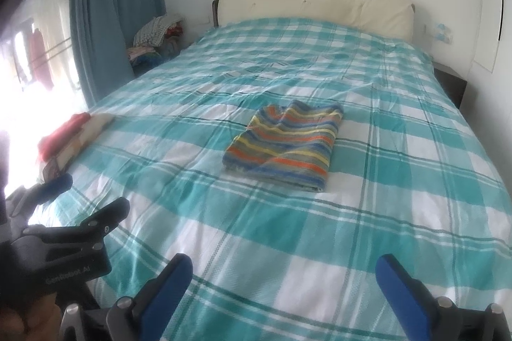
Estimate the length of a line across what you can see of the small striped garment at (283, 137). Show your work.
True span ≈ 17.1 cm
Endpoints: (246, 128), (331, 150)
Apparent span = √((331 - 246)² + (150 - 128)²) = 88 px
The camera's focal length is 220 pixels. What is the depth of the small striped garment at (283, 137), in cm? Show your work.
Depth = focal length · true span / apparent span = 220 · 17.1 / 88 = 42.8 cm
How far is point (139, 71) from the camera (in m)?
1.561
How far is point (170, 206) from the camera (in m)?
0.339
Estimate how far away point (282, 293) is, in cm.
23.7
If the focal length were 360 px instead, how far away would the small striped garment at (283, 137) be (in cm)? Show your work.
Depth = focal length · true span / apparent span = 360 · 17.1 / 88 = 70.0 cm
